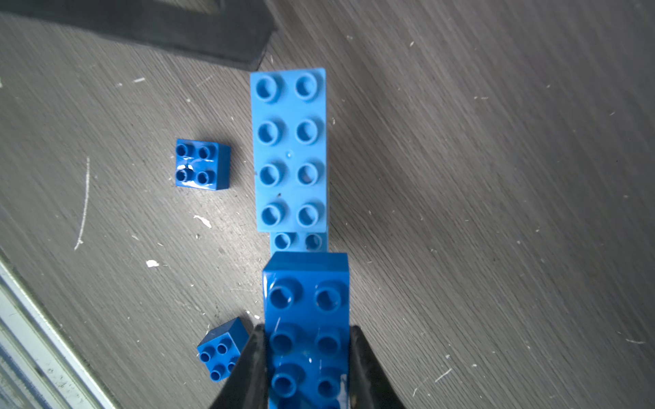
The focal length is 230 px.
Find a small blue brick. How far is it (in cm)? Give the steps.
Position in the image: (203, 158)
Edges: (200, 188), (204, 142)
Size in the image = √((204 − 200)² + (188 − 142)²) = 46 px
Real size ≈ 3.0 cm
Depth = focal length × real size / size in the image = 230 × 3.0 / 46 = 15.0 cm
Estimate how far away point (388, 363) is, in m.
0.186
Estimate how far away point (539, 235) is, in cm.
16.4
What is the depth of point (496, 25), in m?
0.151
